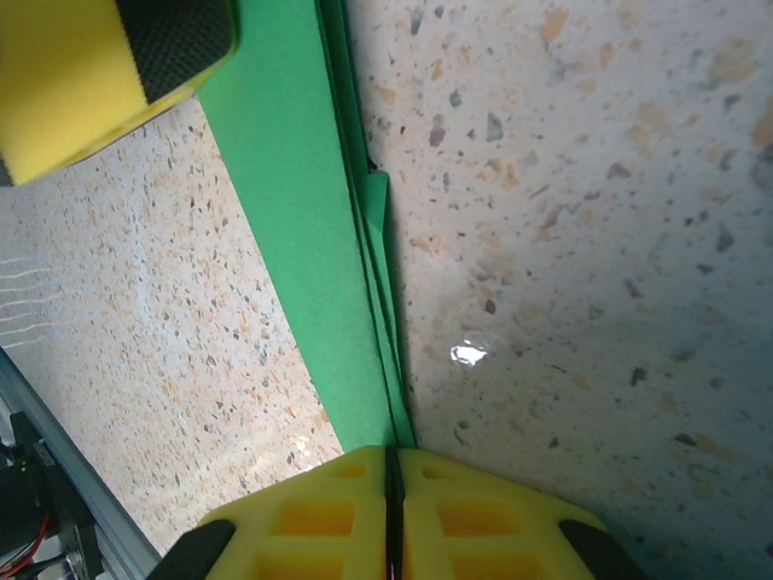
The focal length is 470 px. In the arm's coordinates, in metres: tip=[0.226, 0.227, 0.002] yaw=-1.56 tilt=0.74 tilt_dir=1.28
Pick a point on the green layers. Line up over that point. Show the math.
Green layers: pixel (301, 206)
Where the gripper would land: (400, 467)
Offset right in the image ≈ -0.023 m
Offset up in the image ≈ 0.050 m
Image right, in the arm's axes = (cos(yaw), sin(yaw)) = (cos(-1.56), sin(-1.56)) = (0.011, -1.000)
Image up, in the arm's axes = (-sin(yaw), cos(yaw)) = (1.000, 0.011)
Move = offset right * image right + offset up * image up = -0.023 * (0.011, -1.000) + 0.050 * (1.000, 0.011) = (0.050, 0.024) m
New position = tip + move = (0.226, 0.227) + (0.050, 0.024) = (0.276, 0.251) m
Distance to move = sqrt(0.050^2 + 0.024^2) = 0.055 m
Lined up before moving (within 0.02 m)? 0.055 >= 0.02, so no
